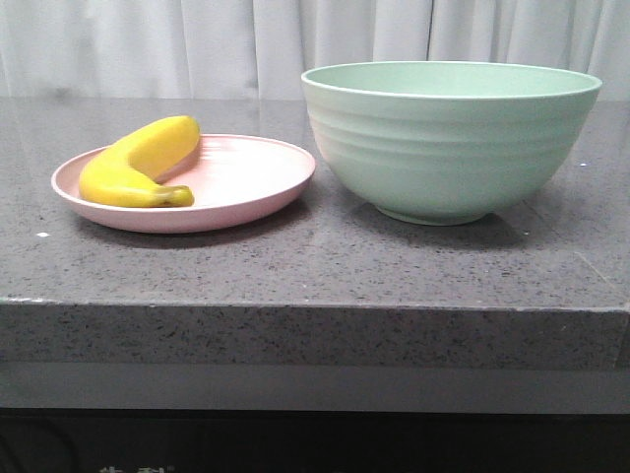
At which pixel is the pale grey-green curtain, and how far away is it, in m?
(592, 36), 0.814 m
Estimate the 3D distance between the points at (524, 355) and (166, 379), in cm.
20.8
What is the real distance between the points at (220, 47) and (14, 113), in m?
0.399
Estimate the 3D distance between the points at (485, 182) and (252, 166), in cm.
24.0
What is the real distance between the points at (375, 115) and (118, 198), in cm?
16.3
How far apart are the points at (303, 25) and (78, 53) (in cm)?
38.3
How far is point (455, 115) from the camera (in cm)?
25.7
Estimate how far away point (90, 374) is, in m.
0.295
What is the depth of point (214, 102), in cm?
84.3
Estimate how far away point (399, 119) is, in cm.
26.7
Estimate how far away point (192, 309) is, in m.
0.255
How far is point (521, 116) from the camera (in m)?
0.259
